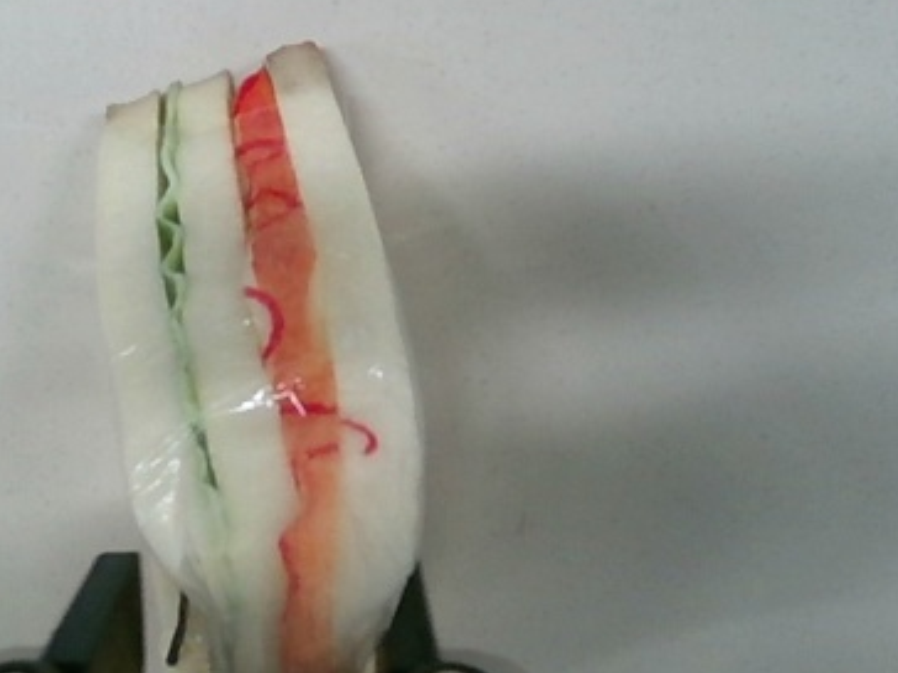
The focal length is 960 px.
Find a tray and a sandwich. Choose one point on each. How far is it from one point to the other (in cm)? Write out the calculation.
Tray: at (768, 183), depth ≈ 20.2 cm
Sandwich: at (262, 410), depth ≈ 14.0 cm
Gap across the image ≈ 11.0 cm
Depth gap = 20.2 - 14.0 = 6.2 cm
Distance = sqrt(gap across the image^2 + depth gap^2) = sqrt(11.0^2 + 6.2^2) = 12.6 cm
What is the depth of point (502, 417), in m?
0.215
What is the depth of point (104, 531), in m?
0.223
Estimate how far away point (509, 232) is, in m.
0.205
